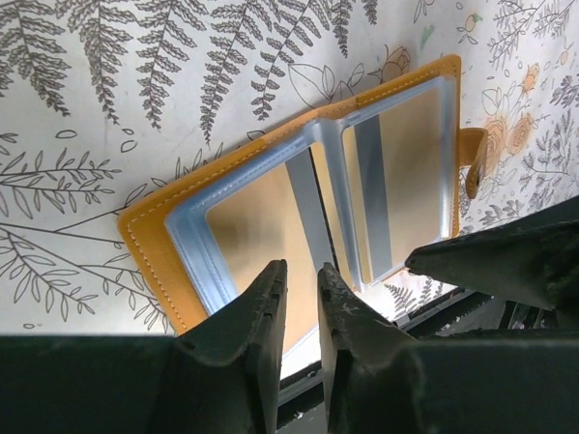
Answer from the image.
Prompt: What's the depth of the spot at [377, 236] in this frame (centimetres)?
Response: 20.1

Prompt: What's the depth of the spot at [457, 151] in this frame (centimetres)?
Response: 21.4

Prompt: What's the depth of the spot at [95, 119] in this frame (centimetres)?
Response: 11.7

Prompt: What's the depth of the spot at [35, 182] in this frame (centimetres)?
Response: 11.4

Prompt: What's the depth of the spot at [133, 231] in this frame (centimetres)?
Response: 13.3

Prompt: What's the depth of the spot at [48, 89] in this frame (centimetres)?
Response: 10.8

